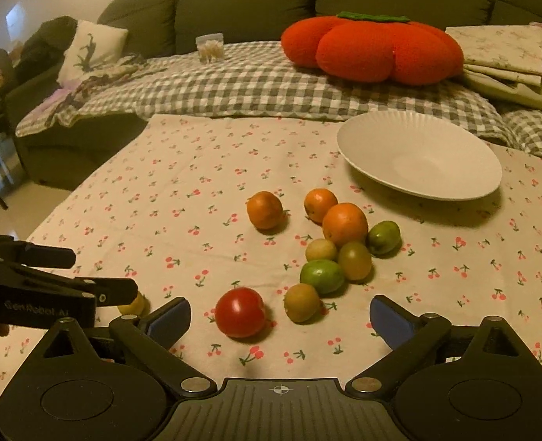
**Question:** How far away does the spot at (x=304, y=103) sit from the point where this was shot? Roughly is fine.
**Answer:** 45 cm

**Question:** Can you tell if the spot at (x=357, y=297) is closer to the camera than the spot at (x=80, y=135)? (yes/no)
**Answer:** Yes

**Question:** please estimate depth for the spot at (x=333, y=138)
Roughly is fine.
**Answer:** 41 cm

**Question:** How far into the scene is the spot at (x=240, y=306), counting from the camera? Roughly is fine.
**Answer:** 19 cm

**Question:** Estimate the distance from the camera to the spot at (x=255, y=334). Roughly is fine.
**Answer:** 21 cm

